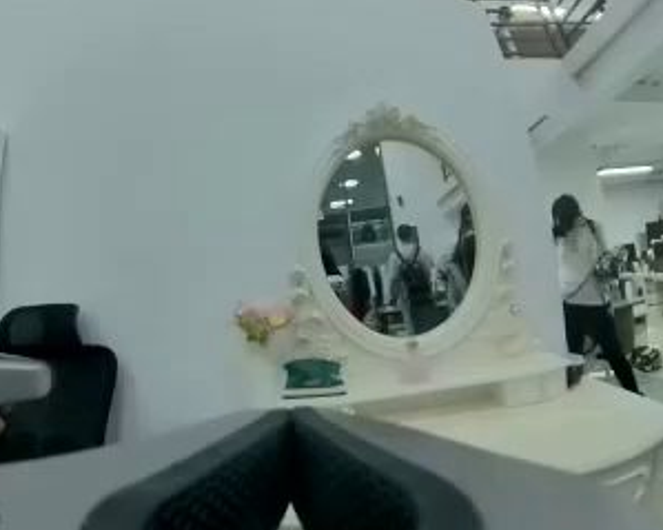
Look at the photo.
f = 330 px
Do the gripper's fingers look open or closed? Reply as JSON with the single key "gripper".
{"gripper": "closed"}
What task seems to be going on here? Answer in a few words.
Unclear, perhaps approaching a dressing table.
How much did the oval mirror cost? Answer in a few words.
Can't tell from the photo.
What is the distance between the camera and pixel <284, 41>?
99.3 cm.
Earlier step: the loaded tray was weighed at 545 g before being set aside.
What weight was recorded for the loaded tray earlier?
The loaded tray was recorded at 545 g.
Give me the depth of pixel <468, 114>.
96.1 cm.
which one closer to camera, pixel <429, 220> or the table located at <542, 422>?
The table located at <542, 422>.
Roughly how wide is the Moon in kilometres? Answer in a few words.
About 3,475 km across.
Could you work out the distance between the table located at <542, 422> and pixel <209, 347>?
87.3 cm.
